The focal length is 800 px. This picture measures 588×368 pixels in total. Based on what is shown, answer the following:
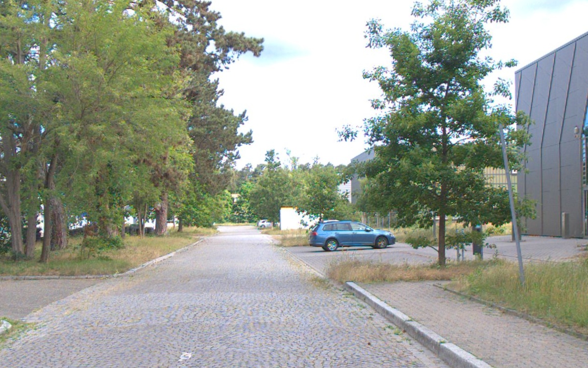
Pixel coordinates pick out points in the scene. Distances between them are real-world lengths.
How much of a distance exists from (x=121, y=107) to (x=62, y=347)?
1388 centimetres

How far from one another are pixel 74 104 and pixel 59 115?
7.98 feet

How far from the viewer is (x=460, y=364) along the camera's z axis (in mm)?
8952

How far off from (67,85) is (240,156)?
152 ft

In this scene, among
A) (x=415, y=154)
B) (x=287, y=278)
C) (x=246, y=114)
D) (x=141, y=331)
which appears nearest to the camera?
(x=141, y=331)

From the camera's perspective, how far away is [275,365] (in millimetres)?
8527

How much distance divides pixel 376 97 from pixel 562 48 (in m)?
27.8

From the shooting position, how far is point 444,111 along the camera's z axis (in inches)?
811

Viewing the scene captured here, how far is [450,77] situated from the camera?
20.5 m

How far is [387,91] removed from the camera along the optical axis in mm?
22659

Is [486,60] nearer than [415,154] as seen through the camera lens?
No

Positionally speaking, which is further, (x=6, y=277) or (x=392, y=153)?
(x=6, y=277)

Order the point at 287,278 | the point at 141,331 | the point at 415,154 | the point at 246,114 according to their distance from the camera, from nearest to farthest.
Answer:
the point at 141,331 → the point at 415,154 → the point at 287,278 → the point at 246,114

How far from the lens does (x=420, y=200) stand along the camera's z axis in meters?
22.6

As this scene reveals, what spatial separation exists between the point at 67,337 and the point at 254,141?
55241 mm

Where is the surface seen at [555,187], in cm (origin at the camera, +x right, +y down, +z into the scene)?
(1454, 22, 4512)

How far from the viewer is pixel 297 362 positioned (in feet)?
28.8

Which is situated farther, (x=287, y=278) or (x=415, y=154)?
(x=287, y=278)

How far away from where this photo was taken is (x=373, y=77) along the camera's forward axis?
22.4 m

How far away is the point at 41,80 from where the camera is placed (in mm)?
21990

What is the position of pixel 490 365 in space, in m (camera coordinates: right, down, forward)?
(2.00, 1.76, 8.15)

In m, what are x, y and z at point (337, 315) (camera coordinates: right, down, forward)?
(0.73, 2.09, 13.31)

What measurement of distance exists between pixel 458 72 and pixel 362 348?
42.3ft
